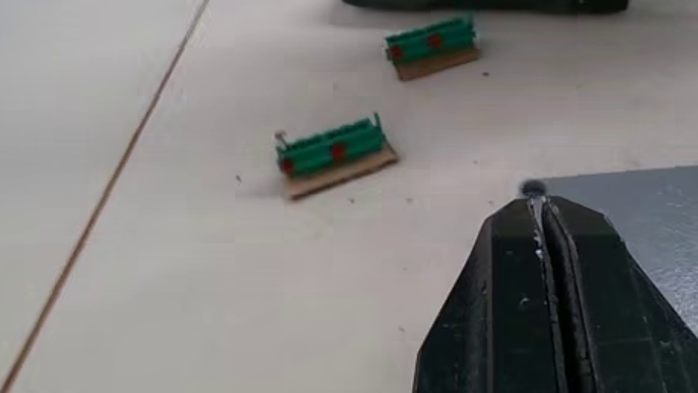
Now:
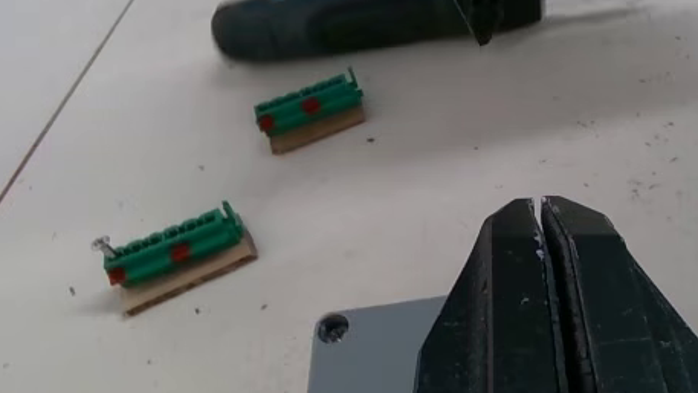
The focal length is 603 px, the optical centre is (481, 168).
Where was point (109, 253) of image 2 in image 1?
[282, 146]
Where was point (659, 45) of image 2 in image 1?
out of view
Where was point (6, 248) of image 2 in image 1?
[170, 142]
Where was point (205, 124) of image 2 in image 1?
[330, 52]
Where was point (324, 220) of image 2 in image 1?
[454, 136]
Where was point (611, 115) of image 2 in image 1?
[693, 69]
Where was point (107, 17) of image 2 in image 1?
out of view
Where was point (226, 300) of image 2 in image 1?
[379, 192]
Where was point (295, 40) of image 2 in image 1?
out of view
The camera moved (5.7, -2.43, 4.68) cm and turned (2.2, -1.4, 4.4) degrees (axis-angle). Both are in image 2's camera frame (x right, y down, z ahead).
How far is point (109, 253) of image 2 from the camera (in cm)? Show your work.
Same point in image 1: (282, 146)
Lens distortion: too large to triangulate
Depth by eye ≈ 21.7 cm
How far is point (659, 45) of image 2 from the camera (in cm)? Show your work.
Same point in image 1: out of view, so can't triangulate
Depth by eye ≈ 29.6 cm
